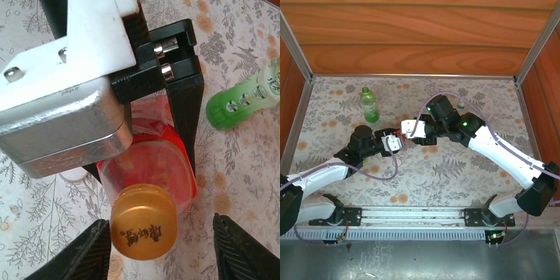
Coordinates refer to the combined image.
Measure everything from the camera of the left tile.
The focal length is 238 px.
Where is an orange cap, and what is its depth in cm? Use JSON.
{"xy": [142, 222], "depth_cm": 9.7}
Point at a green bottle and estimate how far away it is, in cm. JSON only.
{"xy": [266, 88], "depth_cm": 30.9}
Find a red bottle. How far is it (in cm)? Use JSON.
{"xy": [150, 164], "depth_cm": 13.1}
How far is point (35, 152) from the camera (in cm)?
7.5
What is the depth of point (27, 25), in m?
0.33
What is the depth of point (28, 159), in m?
0.08
